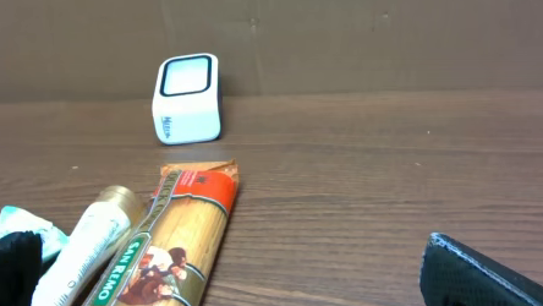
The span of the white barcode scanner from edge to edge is 9.0 centimetres.
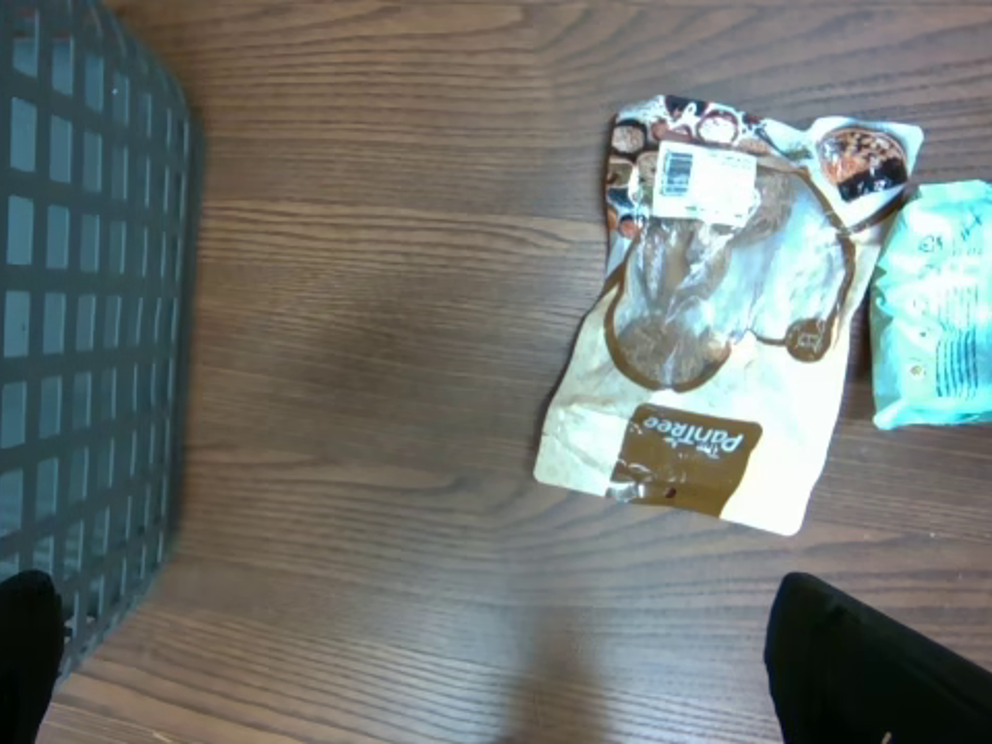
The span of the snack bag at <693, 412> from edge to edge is 12.9 centimetres.
